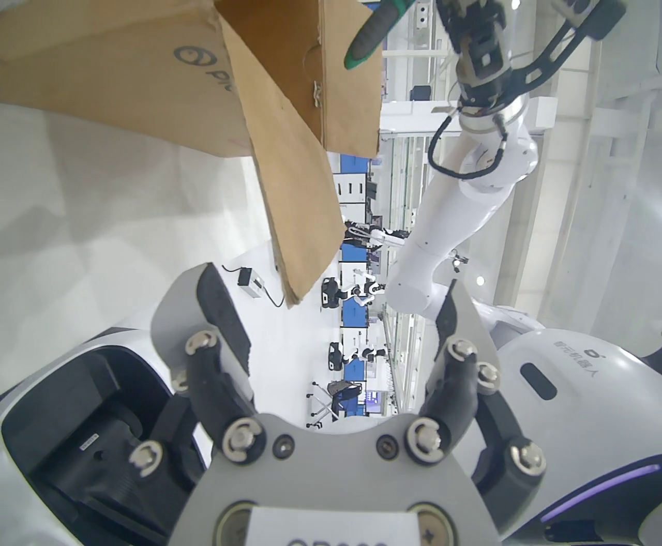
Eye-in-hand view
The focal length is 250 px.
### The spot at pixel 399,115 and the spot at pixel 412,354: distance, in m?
about 5.840 m

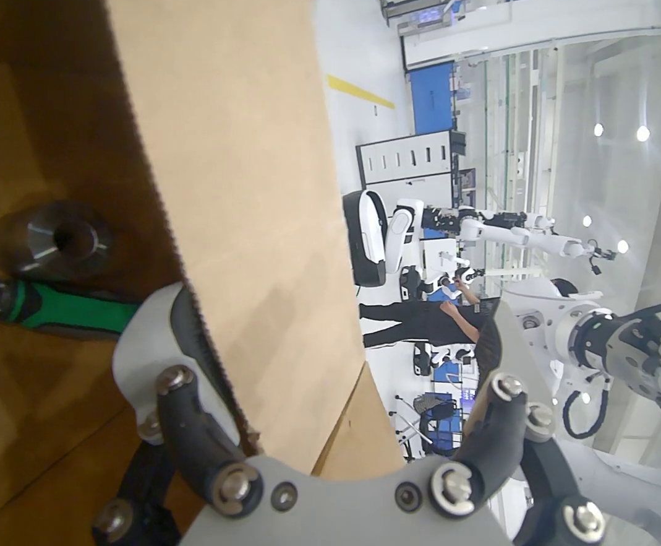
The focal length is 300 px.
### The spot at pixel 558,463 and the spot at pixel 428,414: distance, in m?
about 4.787 m

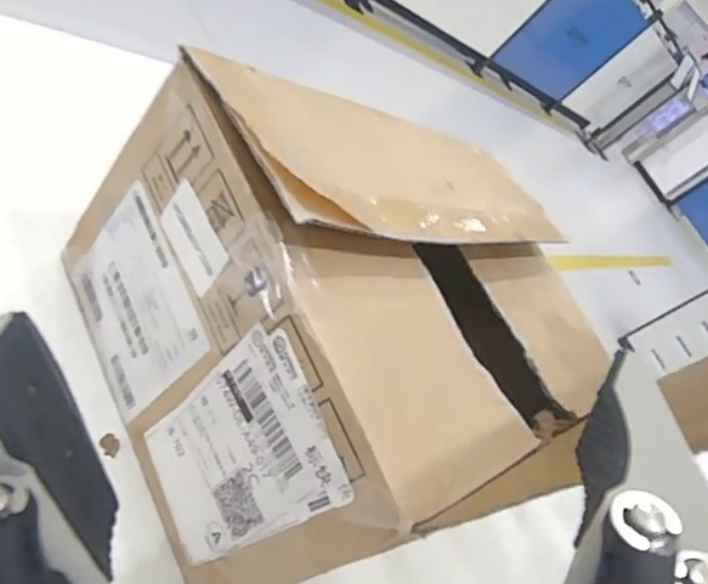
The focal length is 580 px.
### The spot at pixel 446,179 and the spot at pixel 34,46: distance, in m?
about 0.337 m

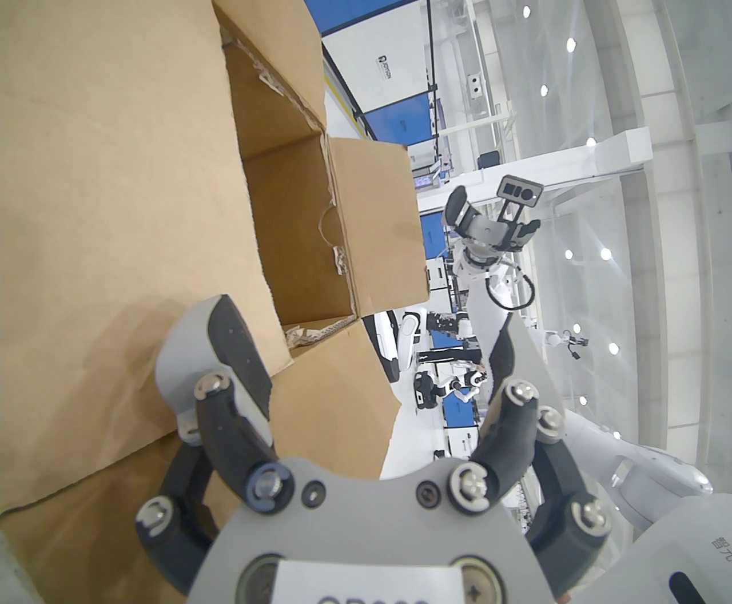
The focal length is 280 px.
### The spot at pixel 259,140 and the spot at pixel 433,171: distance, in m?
about 5.607 m

